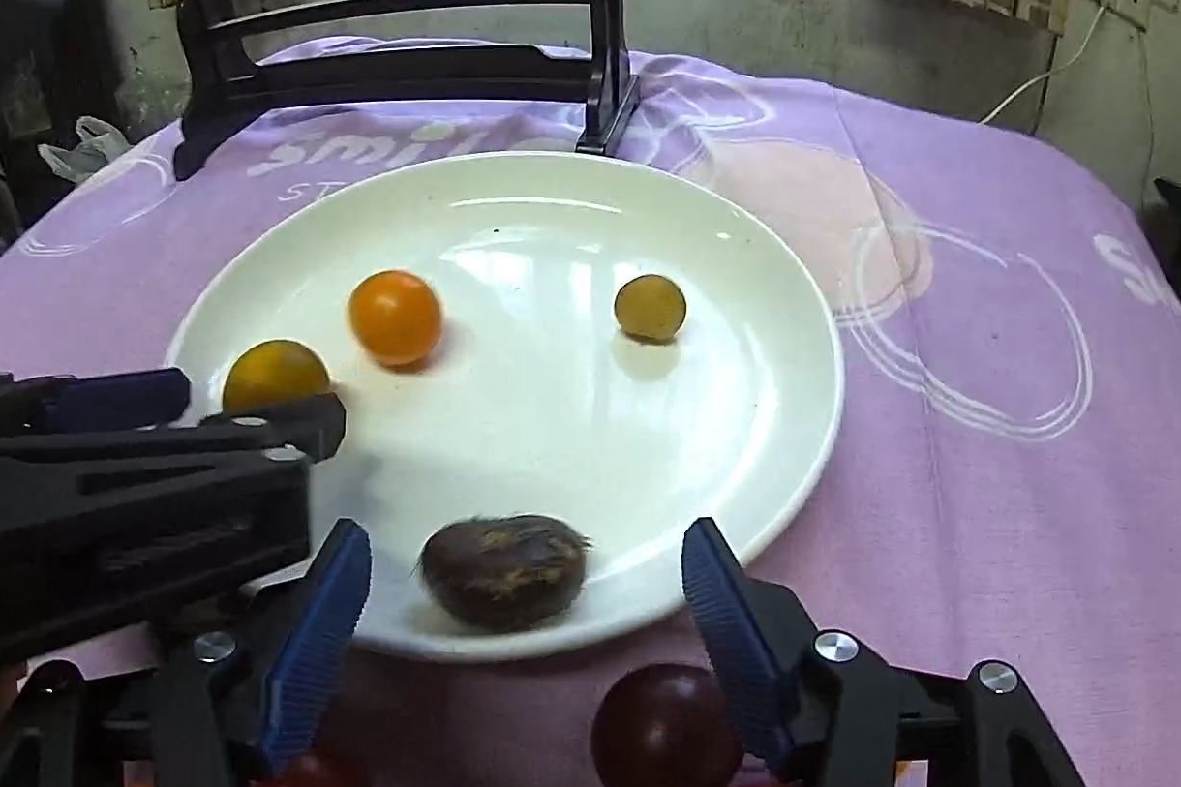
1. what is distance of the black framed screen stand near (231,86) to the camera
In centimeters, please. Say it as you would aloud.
Forty-three centimetres.
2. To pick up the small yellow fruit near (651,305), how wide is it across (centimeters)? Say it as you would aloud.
Three centimetres.
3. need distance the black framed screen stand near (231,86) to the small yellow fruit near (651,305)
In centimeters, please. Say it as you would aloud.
Forty-four centimetres.
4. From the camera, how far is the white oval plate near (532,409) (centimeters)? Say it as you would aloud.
Twenty-two centimetres.
